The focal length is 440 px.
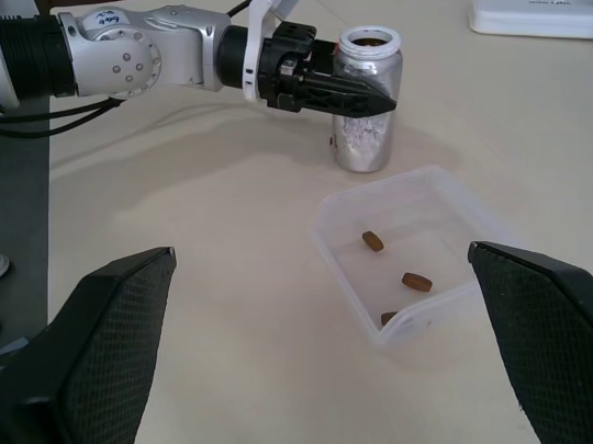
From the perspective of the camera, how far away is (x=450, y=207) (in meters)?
0.338

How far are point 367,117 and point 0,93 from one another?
0.843 ft

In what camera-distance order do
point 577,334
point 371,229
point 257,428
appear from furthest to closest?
point 371,229 → point 257,428 → point 577,334

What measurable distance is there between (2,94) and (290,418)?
0.906 feet

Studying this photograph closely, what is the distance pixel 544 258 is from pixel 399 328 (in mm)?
187

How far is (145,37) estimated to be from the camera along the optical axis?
308 mm

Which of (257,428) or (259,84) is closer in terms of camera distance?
(257,428)

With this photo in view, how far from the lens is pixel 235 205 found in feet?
1.150

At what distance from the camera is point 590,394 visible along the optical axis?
6.5 cm

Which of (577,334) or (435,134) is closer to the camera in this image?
(577,334)

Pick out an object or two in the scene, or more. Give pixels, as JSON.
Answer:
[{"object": "clear box", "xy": [336, 216]}]

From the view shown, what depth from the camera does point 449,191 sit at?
351 millimetres

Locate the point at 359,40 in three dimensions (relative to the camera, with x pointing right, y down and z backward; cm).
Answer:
(4.8, -14.1, -33.3)

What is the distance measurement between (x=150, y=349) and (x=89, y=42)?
0.280 metres

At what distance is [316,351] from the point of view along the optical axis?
25.7 centimetres

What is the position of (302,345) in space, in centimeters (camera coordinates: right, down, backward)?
(0.3, 7.4, -26.0)

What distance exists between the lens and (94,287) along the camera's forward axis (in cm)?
7.3

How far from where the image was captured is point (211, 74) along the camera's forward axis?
0.340 m
